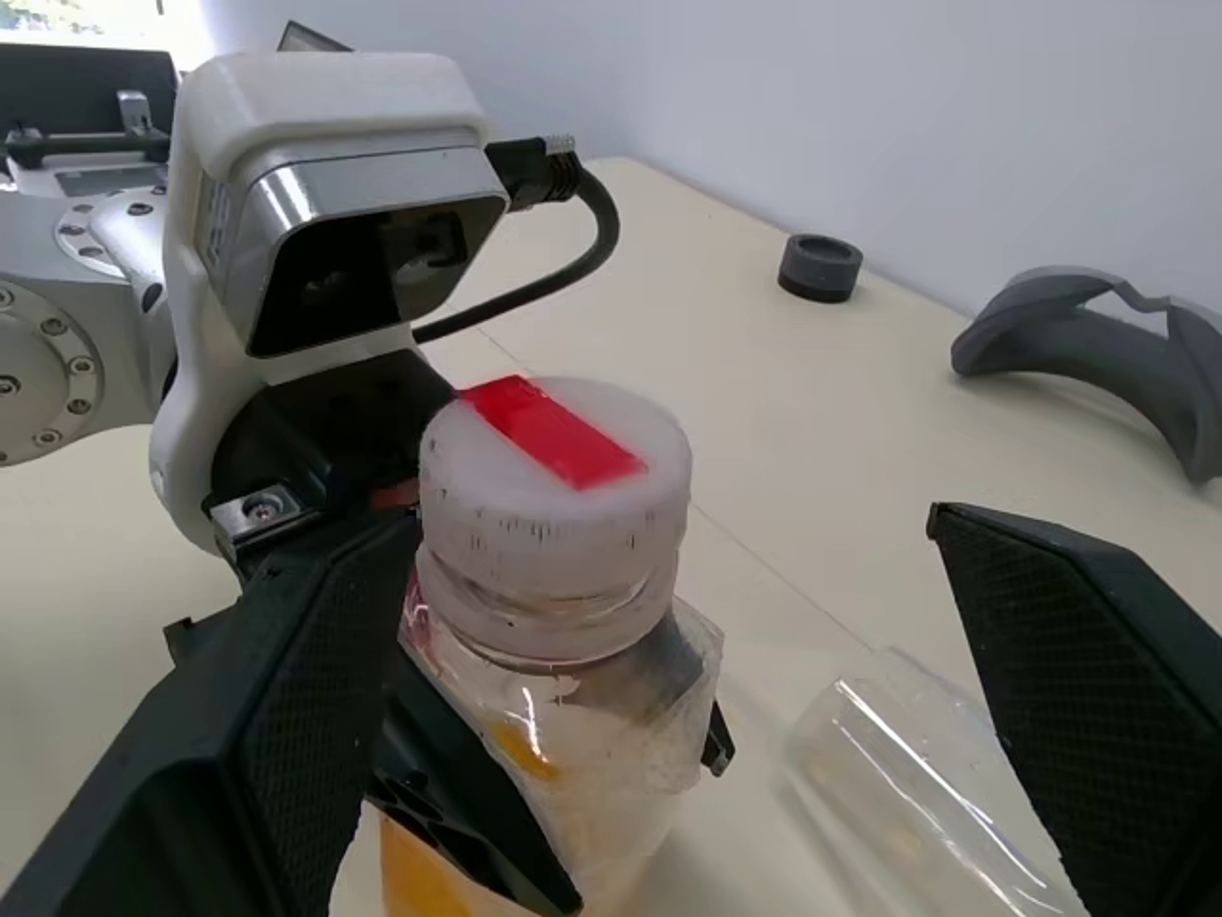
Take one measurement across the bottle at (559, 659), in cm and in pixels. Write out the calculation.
Physical size ≈ 6.6 cm
Endpoints: (541, 822), (590, 383)
Size in pixels = √((590 - 541)² + (822 - 383)²) = 442 px
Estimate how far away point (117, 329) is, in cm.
18.4
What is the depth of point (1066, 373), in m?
0.54
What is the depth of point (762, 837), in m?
0.26
